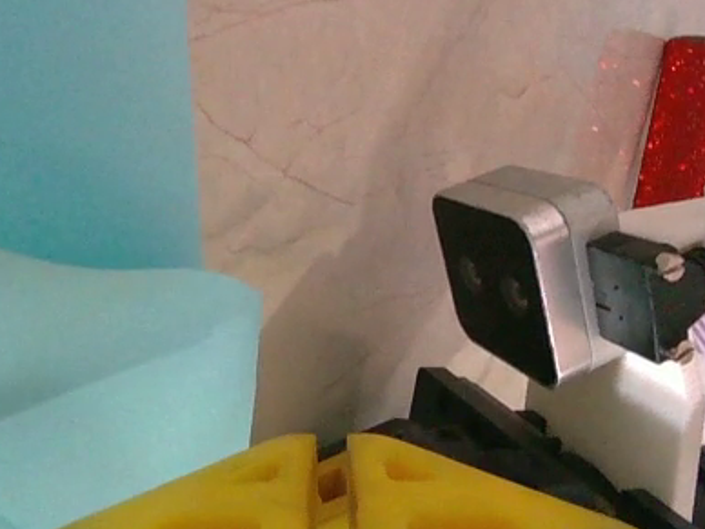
Which one is more in the foreground, the red glittery cylinder @ (682, 119) or the point at (456, 79)?
=> The point at (456, 79).
Say the depth of the point at (293, 8).
=> 5.5 in.
Which is nearer to us in this shot, the point at (642, 342) or the point at (140, 277)?
=> The point at (140, 277).
How far away does the point at (678, 209) sit from the point where this was shot?
=> 6.1 in.
